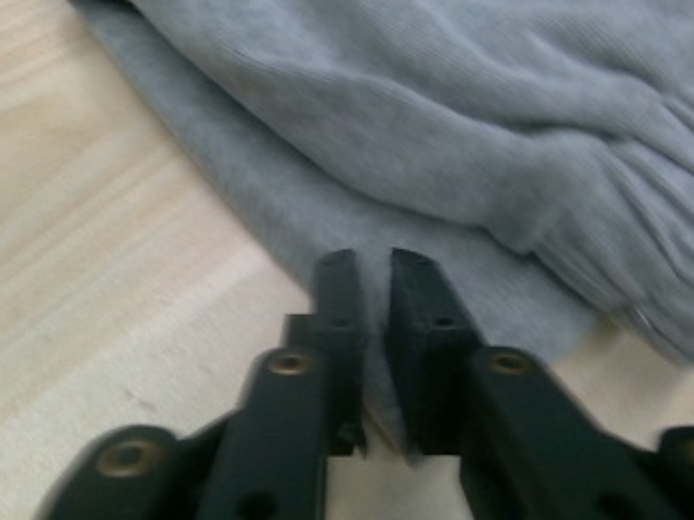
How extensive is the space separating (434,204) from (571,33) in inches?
1.76

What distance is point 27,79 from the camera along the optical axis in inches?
4.96

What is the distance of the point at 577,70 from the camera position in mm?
96

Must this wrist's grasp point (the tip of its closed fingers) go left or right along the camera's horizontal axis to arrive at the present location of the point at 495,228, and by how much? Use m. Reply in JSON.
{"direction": "right", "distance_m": 0.026}

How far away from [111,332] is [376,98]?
79 millimetres

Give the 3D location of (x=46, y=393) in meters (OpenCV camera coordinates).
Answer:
(-0.067, 0.030, 0.101)

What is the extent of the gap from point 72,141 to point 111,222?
26mm

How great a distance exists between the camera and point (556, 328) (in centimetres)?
9.8

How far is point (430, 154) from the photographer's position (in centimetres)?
9.4

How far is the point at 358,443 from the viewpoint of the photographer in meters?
0.094

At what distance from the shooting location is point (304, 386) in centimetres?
6.4

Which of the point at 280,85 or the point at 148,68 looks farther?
the point at 148,68

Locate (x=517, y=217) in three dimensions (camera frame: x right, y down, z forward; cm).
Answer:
(3.4, -0.8, 9.6)

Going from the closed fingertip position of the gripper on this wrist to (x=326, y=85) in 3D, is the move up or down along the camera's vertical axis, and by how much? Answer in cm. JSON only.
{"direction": "up", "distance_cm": 4.2}

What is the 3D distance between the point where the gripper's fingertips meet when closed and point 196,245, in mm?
44

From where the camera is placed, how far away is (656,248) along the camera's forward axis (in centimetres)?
8.8

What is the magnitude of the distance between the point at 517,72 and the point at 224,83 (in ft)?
0.199

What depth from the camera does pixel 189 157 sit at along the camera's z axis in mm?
114

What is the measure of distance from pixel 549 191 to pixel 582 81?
25 millimetres

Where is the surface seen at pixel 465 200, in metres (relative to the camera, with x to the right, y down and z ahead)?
(0.024, -0.012, 0.097)

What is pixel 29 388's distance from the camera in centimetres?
10.1

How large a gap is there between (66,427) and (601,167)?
122mm

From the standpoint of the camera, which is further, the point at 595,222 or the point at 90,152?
the point at 90,152

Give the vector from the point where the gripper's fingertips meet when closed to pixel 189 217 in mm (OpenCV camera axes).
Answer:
(-45, -18, 5)
